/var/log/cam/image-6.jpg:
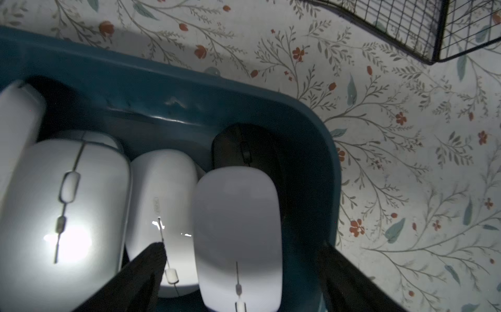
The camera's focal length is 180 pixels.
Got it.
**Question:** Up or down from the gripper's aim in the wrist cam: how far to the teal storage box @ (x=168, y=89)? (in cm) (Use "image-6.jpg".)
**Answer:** 7.2 cm up

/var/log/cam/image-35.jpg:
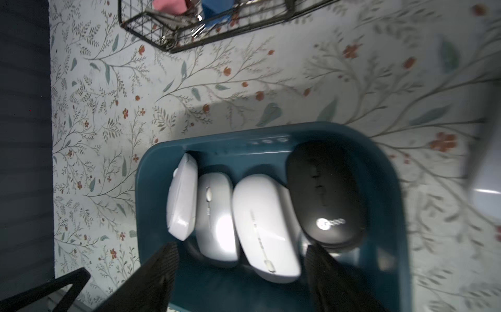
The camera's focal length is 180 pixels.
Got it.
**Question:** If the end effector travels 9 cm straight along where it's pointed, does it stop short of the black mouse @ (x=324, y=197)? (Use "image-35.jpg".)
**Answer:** No

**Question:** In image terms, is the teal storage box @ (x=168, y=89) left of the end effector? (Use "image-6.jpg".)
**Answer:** Yes

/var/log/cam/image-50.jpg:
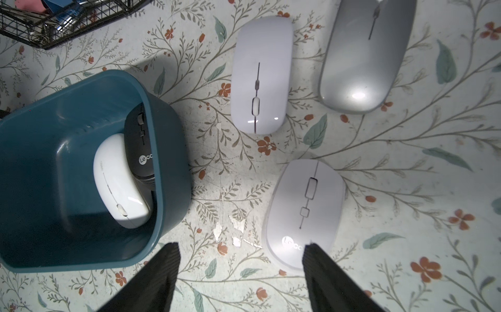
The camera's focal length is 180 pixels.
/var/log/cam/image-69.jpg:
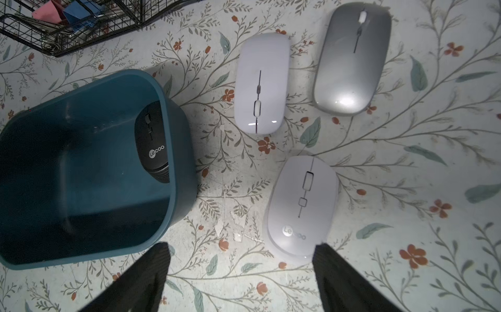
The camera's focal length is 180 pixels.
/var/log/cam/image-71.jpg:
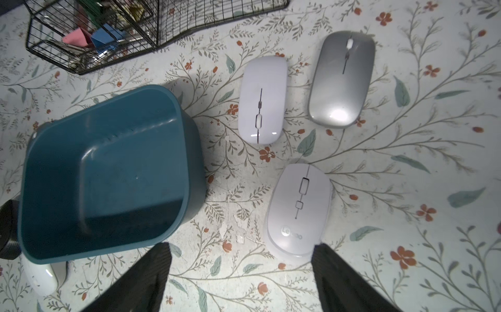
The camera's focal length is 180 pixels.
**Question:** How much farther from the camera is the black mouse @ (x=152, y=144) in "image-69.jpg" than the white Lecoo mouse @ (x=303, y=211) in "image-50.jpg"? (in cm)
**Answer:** 5.4 cm

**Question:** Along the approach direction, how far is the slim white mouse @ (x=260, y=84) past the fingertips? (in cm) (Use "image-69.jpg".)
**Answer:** ~13.7 cm

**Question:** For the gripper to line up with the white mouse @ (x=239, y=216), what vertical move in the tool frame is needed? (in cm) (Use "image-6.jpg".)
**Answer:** 0.4 cm up

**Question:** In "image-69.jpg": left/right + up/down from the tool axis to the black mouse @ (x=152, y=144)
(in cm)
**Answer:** 10.6 cm left / 0.7 cm up

